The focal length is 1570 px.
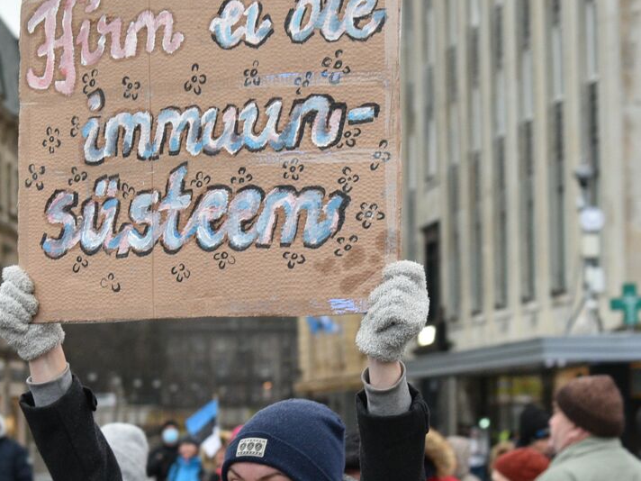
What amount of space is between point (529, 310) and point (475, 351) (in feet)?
9.50

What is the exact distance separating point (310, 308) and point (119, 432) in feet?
11.3

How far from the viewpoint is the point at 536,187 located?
3499cm

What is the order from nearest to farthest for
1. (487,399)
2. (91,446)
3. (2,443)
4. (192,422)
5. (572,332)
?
(91,446) → (2,443) → (192,422) → (572,332) → (487,399)

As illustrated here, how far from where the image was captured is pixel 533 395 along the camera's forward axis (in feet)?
115

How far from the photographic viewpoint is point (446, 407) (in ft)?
145

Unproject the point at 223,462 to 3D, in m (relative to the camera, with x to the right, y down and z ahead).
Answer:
(-0.23, 0.52, 3.69)

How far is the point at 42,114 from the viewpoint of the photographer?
425cm

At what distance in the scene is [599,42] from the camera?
99.4ft

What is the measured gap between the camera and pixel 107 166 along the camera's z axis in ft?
13.7

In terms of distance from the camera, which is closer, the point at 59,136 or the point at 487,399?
the point at 59,136

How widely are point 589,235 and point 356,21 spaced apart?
25.7m

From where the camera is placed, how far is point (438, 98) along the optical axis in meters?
44.7

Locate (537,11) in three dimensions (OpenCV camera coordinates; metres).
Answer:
(4.77, -5.04, 35.10)

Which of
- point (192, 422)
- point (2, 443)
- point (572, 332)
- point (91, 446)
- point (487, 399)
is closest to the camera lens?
point (91, 446)

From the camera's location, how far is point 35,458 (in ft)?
227

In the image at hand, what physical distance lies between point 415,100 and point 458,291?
7.93 m

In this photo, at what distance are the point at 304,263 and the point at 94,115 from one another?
2.58ft

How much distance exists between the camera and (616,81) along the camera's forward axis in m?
29.2

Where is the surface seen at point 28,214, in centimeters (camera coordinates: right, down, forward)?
(-77, -7, 411)

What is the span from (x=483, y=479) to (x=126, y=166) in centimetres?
1587

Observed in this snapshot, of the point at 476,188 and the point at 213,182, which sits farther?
the point at 476,188

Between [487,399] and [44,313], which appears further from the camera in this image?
[487,399]
